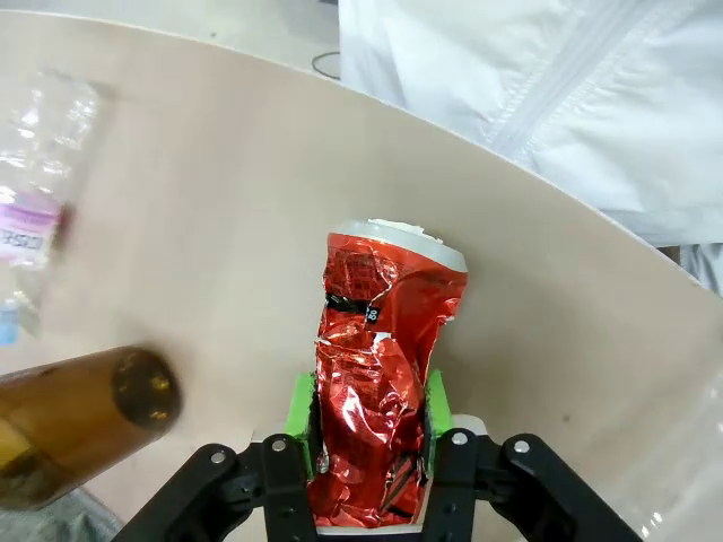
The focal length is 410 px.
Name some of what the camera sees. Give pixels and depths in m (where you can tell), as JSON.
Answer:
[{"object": "red crushed can", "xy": [379, 317], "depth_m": 0.132}, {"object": "tan table", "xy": [205, 226], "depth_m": 0.198}, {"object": "clear plastic bottle", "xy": [34, 182]}, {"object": "brown glass bottle", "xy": [79, 434]}]

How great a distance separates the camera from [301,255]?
0.192m

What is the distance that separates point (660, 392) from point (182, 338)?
0.841 ft

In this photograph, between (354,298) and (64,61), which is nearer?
(354,298)

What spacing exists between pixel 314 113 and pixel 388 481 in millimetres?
165

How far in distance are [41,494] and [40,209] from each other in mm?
162

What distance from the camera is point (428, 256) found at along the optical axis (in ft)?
0.443

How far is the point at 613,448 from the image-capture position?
0.175 metres

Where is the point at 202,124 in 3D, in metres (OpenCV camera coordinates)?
(-0.085, -0.082, 0.197)

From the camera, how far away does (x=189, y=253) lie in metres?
0.199

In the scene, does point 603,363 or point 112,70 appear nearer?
point 603,363

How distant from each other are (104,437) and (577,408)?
220 mm

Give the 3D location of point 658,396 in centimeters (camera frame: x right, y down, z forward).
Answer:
(15.7, 6.3, 17.1)

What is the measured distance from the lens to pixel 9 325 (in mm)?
188

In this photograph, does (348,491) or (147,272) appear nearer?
(348,491)

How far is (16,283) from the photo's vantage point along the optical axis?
21.9 centimetres

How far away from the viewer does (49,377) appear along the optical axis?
0.423ft

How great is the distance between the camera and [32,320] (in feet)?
0.712
